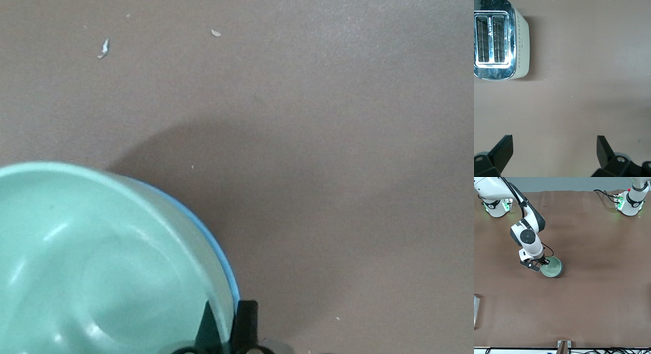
- Guess how far the green bowl near <43, 267> is from the lens.
- It's roughly 0.195 m from the lens.
- Guess how far pixel <286, 256> is from the lens.
- It's roughly 0.219 m from the lens.
- Guess how far pixel <191, 208> is from the lens.
- It's roughly 0.219 m from the lens.
